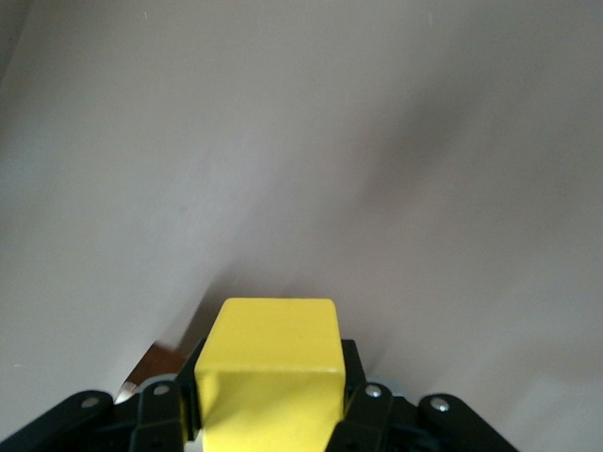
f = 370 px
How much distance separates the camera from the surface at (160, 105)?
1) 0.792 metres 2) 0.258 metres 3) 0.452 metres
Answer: 3) 0.452 metres
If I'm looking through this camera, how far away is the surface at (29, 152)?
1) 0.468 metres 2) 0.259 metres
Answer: 1) 0.468 metres
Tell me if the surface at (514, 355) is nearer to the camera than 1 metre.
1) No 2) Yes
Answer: 2) Yes
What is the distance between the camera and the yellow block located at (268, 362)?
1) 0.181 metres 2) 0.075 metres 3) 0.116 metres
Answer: 3) 0.116 metres
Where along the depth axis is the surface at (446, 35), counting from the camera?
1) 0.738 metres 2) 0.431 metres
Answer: 2) 0.431 metres
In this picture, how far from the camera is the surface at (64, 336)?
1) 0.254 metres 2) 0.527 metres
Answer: 2) 0.527 metres
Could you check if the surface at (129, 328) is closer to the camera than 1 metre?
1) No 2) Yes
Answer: 2) Yes
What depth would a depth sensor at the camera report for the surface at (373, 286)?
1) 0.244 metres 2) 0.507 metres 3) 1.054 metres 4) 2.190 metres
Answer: 2) 0.507 metres
